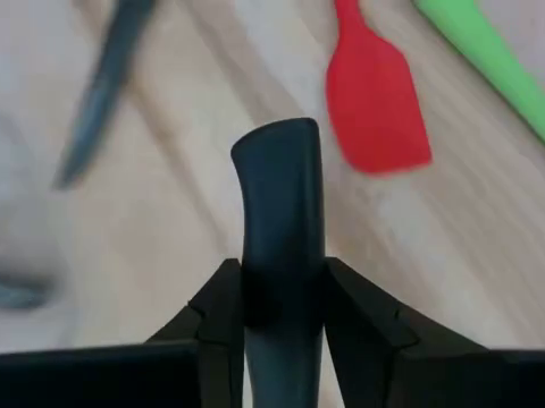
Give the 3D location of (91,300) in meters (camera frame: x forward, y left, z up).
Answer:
(0.180, 0.092, -0.049)

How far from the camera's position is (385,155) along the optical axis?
0.157 metres

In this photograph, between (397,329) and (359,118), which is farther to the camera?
(359,118)

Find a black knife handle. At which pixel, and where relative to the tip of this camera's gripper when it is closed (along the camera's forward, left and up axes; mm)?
(278, 215), offset (-18, 2, 17)

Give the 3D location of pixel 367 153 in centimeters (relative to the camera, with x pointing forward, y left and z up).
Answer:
(15.9, -4.0, 2.1)

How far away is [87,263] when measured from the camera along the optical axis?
0.594 feet

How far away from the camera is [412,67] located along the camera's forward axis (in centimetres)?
16.1

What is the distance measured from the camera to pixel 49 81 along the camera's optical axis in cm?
18.7

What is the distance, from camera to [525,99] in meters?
0.152

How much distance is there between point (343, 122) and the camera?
16.1 cm

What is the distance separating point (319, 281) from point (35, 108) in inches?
7.15

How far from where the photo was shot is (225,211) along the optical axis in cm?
17.1

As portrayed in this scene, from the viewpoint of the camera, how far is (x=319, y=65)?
0.543 ft

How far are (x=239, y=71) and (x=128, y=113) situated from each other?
0.059m

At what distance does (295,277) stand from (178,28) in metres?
0.144

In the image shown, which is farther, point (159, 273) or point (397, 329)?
point (159, 273)

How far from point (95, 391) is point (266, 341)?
0.063m

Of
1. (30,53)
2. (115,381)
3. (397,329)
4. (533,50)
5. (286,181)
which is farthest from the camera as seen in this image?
(30,53)
